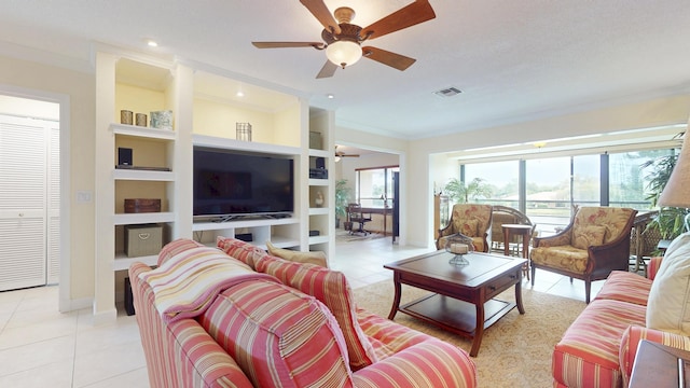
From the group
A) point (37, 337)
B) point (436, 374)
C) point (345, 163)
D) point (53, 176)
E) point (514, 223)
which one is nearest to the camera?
point (436, 374)

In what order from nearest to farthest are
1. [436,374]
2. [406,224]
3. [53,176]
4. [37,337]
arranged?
[436,374]
[37,337]
[53,176]
[406,224]

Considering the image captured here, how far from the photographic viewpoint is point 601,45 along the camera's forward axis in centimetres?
259

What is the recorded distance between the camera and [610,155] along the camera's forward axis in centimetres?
584

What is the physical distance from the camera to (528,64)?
118 inches

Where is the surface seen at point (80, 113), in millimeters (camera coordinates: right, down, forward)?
(-2593, -787, 2949)

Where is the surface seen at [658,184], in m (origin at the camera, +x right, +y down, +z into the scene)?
(3.96, -0.12, 3.81)

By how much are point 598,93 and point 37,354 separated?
241 inches

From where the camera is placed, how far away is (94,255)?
3.01 m

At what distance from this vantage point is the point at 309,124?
4602 mm

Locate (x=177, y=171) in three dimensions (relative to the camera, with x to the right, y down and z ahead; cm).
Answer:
(-167, -22, 299)

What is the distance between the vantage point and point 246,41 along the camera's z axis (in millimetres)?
2588

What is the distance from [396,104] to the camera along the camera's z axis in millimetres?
4301

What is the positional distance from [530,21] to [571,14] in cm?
25

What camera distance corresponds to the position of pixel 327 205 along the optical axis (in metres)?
4.38

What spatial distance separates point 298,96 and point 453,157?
5263mm

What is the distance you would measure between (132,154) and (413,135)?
16.5 ft

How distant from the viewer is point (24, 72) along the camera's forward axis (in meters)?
2.71

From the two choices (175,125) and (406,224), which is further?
(406,224)

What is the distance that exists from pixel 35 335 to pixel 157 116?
207 cm

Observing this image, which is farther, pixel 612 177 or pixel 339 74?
pixel 612 177

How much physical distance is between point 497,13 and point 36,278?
5339 mm

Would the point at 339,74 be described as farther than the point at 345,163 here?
No
